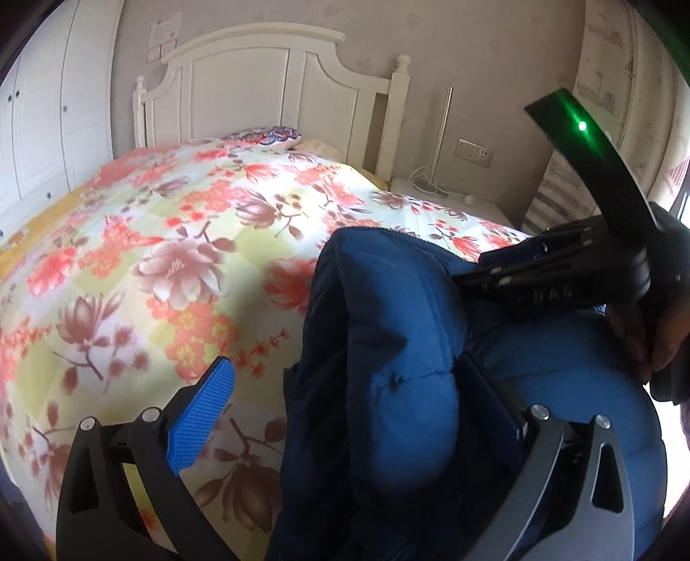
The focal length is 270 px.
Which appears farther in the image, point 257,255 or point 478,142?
point 478,142

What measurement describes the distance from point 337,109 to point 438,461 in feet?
3.845

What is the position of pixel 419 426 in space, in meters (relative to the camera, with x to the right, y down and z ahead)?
(0.027, 0.051, 0.083)

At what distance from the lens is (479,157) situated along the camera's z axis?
37.81 inches

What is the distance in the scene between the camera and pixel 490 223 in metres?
0.449

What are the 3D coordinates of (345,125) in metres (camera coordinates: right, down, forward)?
(0.004, -0.669, 0.973)

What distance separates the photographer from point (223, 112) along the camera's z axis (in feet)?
3.239

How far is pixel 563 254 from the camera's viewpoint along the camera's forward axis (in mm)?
97

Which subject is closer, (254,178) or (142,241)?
(142,241)

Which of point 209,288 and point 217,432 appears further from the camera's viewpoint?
point 209,288

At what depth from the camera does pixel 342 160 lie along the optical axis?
1.059m

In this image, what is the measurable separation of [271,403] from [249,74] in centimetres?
130.2

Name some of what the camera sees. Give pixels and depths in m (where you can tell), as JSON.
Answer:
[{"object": "patterned pillow", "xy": [268, 137], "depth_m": 0.783}, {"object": "white headboard", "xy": [268, 86], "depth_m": 0.898}, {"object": "floral quilt", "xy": [172, 241], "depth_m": 0.203}, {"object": "dark blue padded jacket", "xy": [388, 345]}, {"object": "wall socket", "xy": [474, 152], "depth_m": 0.954}]

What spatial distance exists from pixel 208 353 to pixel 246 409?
4.8 cm

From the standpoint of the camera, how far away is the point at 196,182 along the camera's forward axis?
280 millimetres

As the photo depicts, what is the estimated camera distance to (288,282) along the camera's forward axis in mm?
239

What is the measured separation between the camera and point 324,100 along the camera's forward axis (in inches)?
36.10

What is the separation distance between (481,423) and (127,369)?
0.197 m
